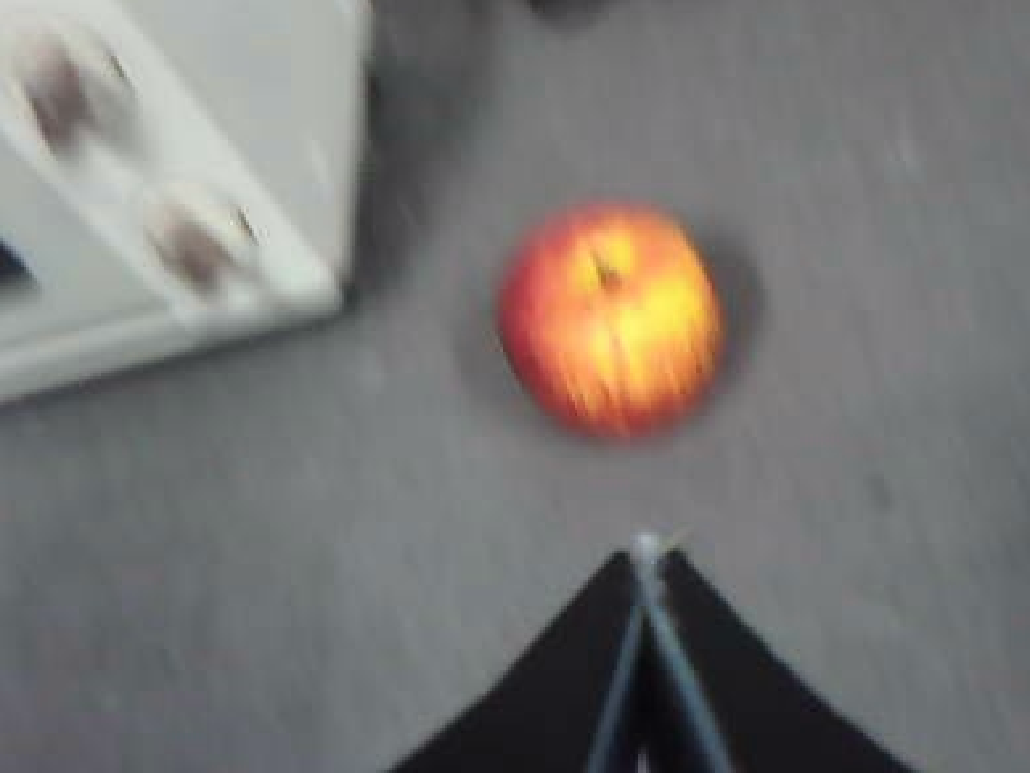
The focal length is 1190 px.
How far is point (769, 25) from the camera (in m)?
0.527
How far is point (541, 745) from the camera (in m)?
0.087
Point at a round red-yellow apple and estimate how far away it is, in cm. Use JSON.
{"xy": [610, 305], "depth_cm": 37.1}
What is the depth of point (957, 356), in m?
0.400
